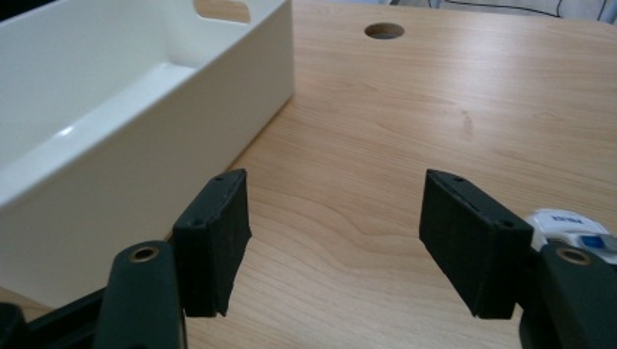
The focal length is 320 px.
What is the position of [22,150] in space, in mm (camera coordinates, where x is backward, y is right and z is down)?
(-272, -248, -20)

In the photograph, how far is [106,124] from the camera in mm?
302

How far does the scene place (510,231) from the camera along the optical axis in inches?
2.66

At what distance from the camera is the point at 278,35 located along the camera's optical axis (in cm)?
24.1

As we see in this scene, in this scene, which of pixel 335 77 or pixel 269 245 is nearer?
pixel 269 245

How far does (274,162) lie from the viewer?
252 millimetres

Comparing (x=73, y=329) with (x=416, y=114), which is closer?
(x=73, y=329)

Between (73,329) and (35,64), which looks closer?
(73,329)

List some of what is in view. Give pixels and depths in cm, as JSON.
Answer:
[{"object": "blue label", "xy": [571, 224], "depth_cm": 17.1}]

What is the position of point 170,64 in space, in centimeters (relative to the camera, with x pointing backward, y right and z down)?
(-37.0, -16.1, -12.8)

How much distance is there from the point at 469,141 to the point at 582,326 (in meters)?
0.225

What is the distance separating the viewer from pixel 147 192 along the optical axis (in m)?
0.174

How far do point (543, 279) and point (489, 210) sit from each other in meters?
0.018

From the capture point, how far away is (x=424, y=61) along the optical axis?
0.339 meters

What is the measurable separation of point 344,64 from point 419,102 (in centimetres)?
10.0

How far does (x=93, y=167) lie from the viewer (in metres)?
0.138

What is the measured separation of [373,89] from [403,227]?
0.160 metres

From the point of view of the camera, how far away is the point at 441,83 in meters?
0.309
